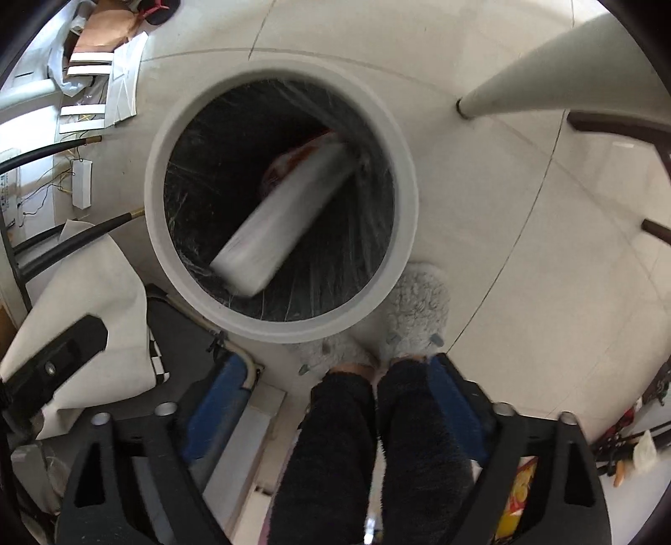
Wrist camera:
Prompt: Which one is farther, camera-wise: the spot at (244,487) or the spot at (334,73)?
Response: The spot at (244,487) is further.

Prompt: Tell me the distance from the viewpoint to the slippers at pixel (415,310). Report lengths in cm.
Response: I'd say 43.2 cm.

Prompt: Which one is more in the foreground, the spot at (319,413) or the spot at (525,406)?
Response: Closer: the spot at (319,413)

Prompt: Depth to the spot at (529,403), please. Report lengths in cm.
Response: It's roughly 58.2 cm from the lens.

